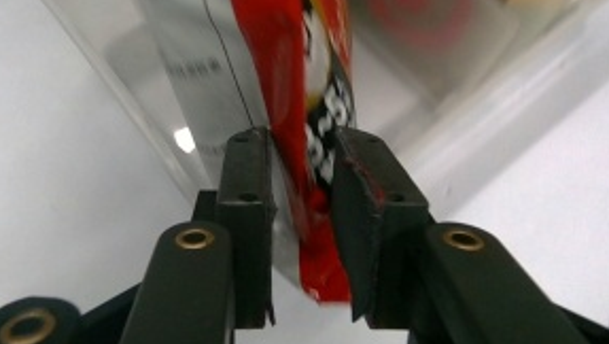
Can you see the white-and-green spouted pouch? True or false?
false

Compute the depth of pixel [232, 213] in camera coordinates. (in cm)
around 8 centimeters

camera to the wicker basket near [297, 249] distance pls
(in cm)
not in frame

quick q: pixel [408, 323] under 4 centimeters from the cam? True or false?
false

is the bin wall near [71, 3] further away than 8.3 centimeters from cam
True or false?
true

